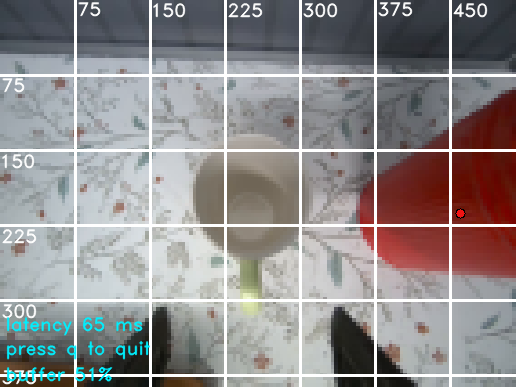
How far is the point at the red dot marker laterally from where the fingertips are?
Roughly 0.13 m right.
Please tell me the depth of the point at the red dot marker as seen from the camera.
I'd estimate 0.13 m.
